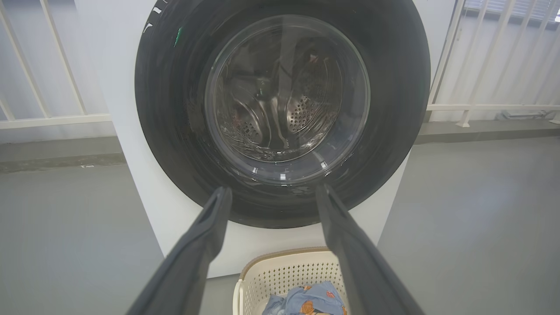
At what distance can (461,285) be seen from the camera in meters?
0.555

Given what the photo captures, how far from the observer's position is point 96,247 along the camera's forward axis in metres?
0.644

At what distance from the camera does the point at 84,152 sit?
1.044 meters

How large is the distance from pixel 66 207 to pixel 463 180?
67.40 inches

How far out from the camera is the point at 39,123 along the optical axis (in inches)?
38.33

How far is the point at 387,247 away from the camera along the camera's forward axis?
666mm

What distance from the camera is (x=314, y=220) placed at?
1.511ft

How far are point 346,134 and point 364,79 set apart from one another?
4.65 inches

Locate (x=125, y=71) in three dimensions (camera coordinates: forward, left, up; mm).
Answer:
(309, 224, 116)

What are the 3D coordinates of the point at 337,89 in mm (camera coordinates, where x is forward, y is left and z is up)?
(415, -114, 119)

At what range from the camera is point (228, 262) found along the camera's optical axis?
53.1 cm

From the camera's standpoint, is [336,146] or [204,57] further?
[336,146]

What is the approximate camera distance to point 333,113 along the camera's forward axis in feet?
1.470

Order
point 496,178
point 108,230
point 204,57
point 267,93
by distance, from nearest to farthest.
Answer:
point 204,57
point 267,93
point 108,230
point 496,178

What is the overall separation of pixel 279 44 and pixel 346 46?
10.8 cm

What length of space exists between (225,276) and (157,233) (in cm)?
23.4

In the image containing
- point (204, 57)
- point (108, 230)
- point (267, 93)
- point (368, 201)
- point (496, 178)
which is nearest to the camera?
point (204, 57)

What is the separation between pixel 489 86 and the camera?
1.261 meters

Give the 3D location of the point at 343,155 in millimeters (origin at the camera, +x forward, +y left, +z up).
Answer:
(439, -131, -9)

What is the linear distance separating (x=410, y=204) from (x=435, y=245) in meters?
0.205

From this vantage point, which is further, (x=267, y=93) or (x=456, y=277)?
(x=456, y=277)

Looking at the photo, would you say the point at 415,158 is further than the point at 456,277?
Yes

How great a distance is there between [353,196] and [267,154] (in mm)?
198
